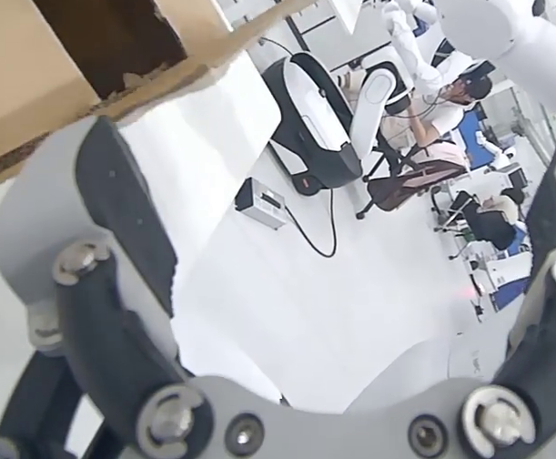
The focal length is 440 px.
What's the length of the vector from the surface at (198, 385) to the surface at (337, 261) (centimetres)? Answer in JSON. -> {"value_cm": 243.8}
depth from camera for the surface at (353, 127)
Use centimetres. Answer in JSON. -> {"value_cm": 217.6}
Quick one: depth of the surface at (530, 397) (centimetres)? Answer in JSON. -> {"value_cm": 6.5}
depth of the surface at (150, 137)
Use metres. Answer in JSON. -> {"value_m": 0.515}
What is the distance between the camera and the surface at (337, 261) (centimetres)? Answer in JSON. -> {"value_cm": 248.3}
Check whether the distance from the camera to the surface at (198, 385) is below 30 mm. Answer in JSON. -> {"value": false}
